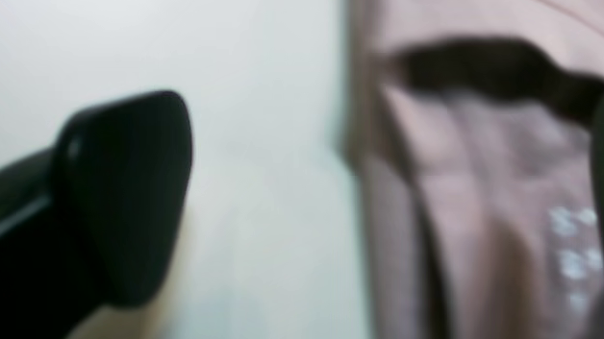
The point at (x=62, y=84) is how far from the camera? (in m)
0.136 m

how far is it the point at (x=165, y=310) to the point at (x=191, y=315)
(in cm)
0.6 cm

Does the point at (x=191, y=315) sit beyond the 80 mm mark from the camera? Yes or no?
Yes

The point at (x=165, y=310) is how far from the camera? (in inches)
5.6 in

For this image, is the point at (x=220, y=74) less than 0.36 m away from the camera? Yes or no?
Yes

